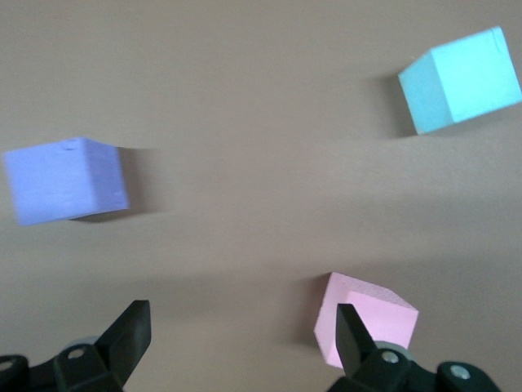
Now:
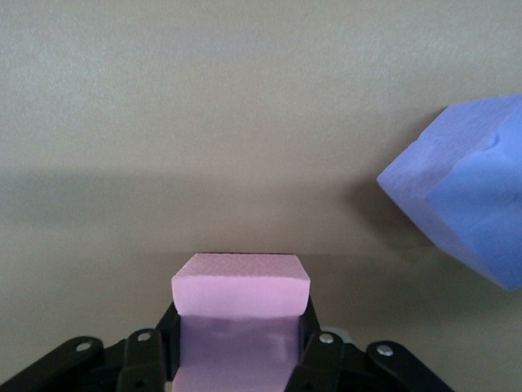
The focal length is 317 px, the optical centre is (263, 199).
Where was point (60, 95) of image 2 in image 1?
out of view
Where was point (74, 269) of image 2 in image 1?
out of view
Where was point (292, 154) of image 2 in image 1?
out of view
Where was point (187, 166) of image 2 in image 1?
out of view
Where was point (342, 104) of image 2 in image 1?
out of view
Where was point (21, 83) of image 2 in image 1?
out of view
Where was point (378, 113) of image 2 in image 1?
out of view
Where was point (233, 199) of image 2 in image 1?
out of view
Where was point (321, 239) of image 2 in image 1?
out of view
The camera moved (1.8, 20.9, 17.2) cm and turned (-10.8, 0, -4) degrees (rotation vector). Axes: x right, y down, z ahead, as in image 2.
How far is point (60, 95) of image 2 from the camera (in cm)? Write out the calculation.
In image 1: out of view, so can't triangulate
Estimated depth ~ 17.2 cm
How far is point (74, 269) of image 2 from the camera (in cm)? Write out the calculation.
In image 1: out of view, so can't triangulate
Estimated depth ~ 19.3 cm
